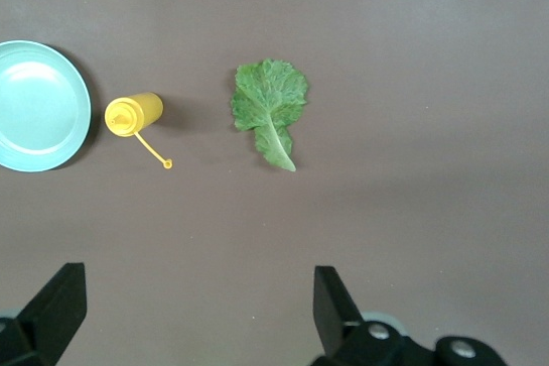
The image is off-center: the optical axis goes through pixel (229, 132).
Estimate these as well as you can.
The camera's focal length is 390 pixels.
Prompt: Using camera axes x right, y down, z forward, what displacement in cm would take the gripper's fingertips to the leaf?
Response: (7.0, -10.7, 42.1)

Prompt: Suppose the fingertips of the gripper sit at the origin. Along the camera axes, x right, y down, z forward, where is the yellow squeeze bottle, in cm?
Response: (-10.6, -8.0, 29.4)

